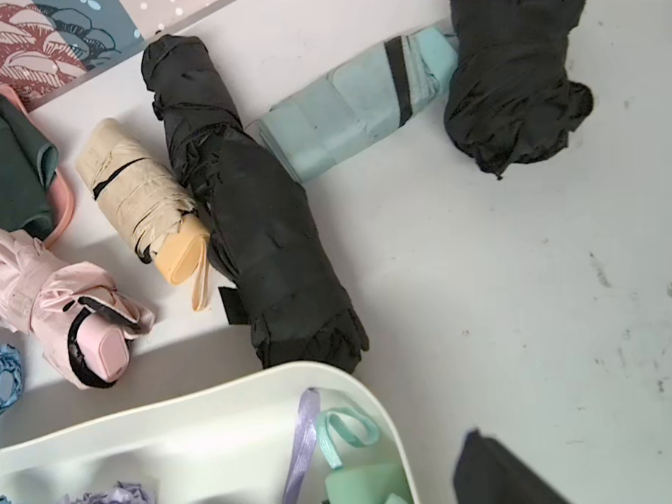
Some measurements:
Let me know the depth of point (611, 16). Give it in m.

0.402 m.

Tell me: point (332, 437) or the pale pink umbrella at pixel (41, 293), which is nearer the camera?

Point (332, 437).

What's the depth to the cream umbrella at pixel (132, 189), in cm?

39.5 cm.

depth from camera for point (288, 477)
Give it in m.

0.335 m.

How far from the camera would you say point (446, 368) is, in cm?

34.9 cm.

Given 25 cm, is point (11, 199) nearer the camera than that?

No.

